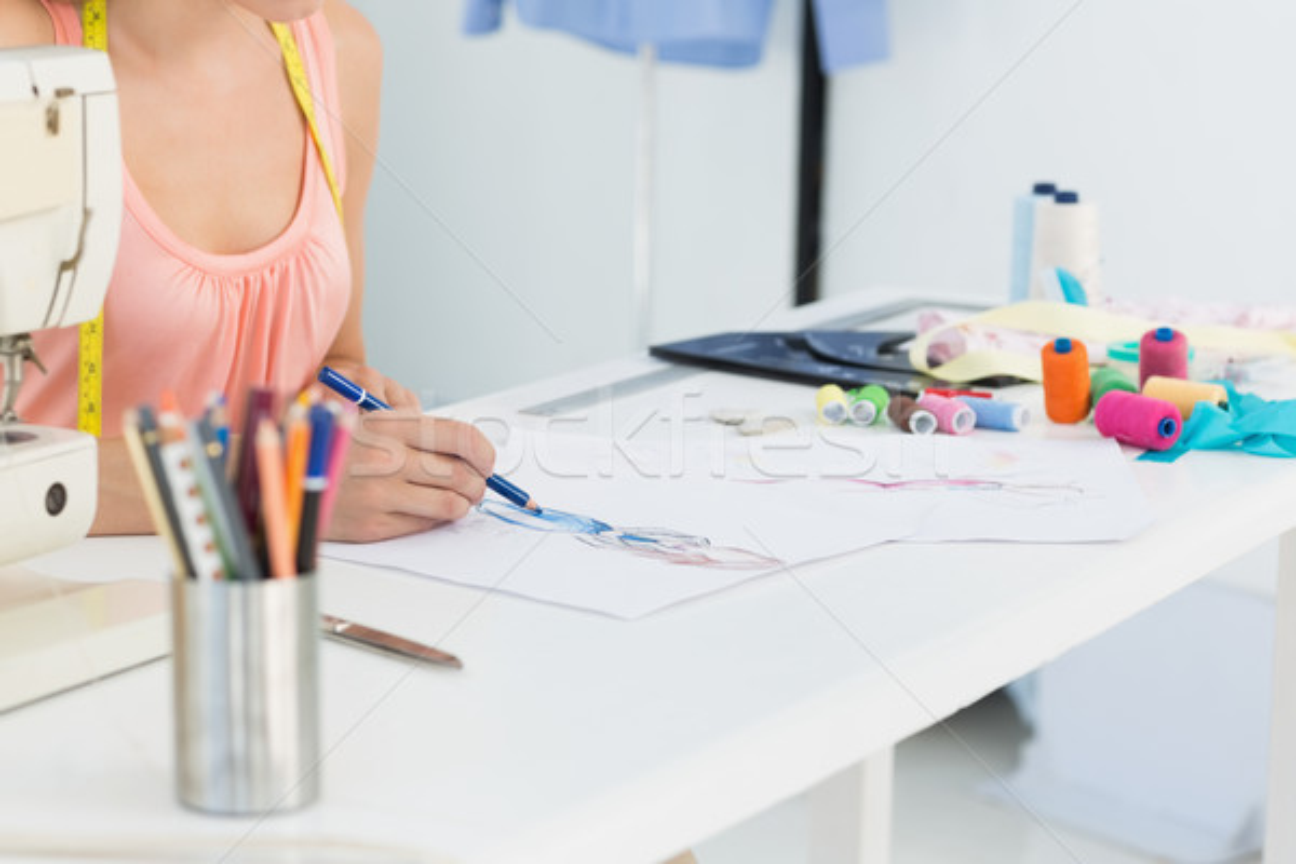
| the pink thread spool at pixel (1139,420) depth from viewpoint | 194 centimetres. |
| the blue pen at pixel (379,405) depth | 184 centimetres. |
| closer to viewer the white thread spool at pixel (1024,238) vs the spot at (487,659) | The spot at (487,659). |
